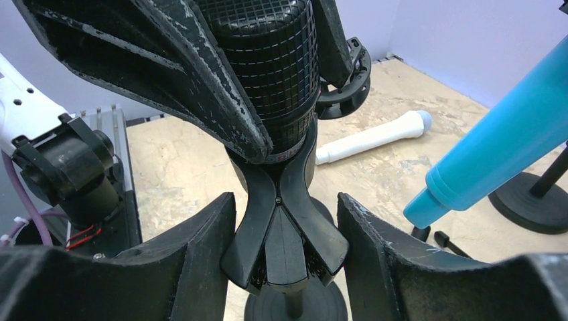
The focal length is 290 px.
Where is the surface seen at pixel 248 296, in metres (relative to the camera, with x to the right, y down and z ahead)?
(-0.047, 0.150, 0.328)

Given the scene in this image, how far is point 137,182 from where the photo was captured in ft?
1.541

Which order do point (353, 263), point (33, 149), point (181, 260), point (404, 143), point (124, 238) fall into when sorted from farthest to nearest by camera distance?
1. point (404, 143)
2. point (124, 238)
3. point (33, 149)
4. point (353, 263)
5. point (181, 260)

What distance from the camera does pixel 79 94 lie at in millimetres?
575

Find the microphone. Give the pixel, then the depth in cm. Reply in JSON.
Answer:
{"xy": [268, 67], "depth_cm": 8.7}

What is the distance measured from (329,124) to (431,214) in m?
0.409

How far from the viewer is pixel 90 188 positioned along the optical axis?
14.13 inches

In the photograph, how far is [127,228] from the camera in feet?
1.287

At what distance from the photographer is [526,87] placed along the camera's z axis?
0.426 feet

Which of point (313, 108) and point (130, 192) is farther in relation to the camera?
point (130, 192)

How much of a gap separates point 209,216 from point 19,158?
1.026 ft

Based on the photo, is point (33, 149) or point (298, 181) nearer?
point (298, 181)

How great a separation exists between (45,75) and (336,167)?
0.556 metres

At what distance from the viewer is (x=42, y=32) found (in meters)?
0.089

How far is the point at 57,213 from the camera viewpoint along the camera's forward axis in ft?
1.239

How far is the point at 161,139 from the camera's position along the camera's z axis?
0.554m

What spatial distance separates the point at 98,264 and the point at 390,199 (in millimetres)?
437

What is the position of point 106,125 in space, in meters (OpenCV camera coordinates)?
(-0.365, -0.078, 0.576)
